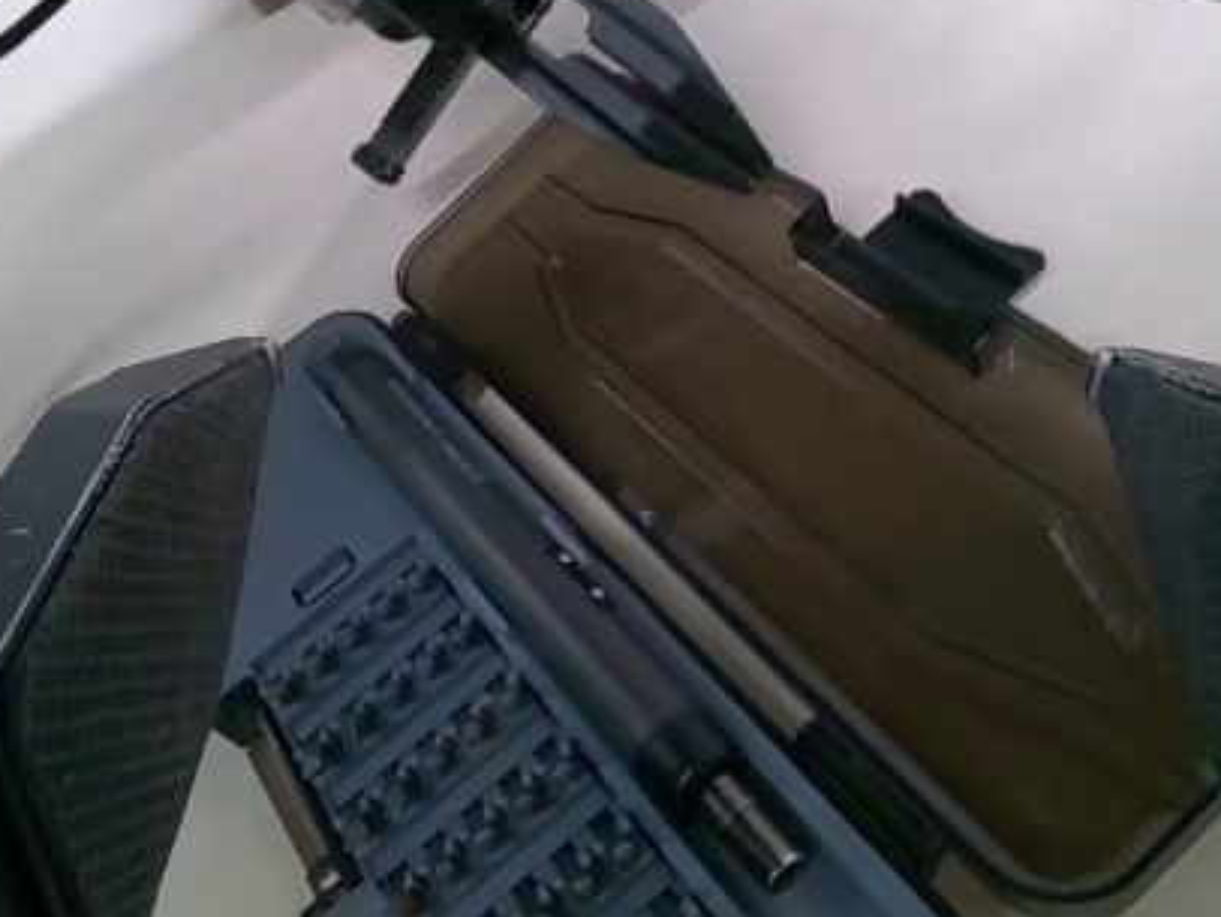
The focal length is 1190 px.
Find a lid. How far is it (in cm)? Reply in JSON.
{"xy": [897, 500], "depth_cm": 22.4}
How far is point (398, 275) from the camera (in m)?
0.30
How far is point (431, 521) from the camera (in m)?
0.25
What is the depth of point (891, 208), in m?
0.27
